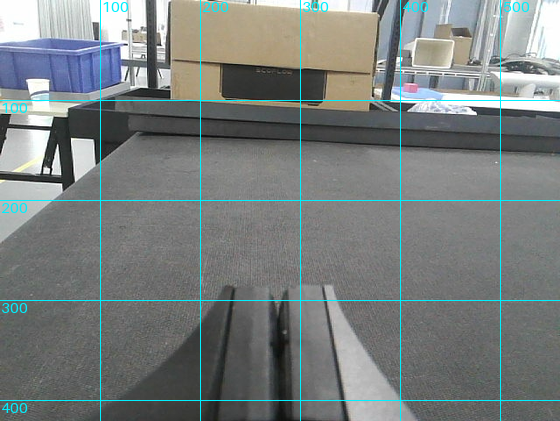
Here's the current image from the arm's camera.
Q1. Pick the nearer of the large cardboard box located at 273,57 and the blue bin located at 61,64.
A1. the large cardboard box

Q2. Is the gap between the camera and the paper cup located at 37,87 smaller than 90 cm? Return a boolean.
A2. false

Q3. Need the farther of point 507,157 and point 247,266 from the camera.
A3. point 507,157

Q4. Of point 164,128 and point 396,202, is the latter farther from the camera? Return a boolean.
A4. false

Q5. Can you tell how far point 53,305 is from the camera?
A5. 36.6 cm

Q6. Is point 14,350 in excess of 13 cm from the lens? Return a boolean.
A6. true

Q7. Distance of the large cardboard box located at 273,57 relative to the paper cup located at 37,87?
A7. 84.3 cm

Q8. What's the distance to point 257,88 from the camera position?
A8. 96.2 cm

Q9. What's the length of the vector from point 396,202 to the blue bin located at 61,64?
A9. 124.9 cm

